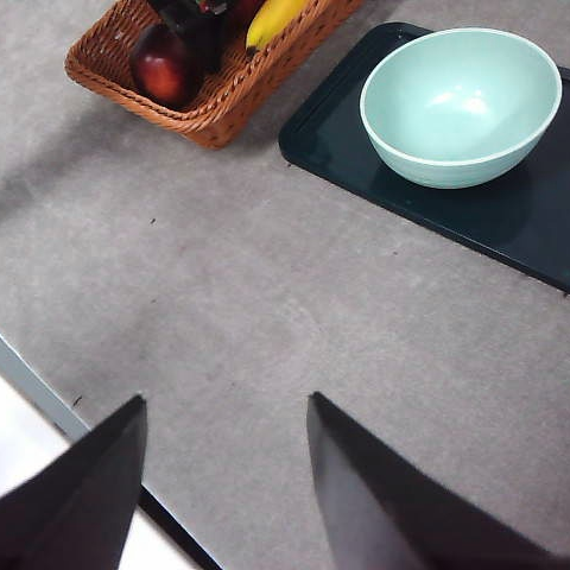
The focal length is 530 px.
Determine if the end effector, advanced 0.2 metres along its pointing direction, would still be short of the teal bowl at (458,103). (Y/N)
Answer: Y
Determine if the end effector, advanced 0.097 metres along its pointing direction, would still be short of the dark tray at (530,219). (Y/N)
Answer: Y
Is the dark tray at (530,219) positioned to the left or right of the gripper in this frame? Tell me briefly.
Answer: That's right.
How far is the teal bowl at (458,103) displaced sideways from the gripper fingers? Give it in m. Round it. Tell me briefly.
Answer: 0.17 metres right.
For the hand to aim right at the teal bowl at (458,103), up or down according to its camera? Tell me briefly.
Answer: Up, toward the teal bowl at (458,103).
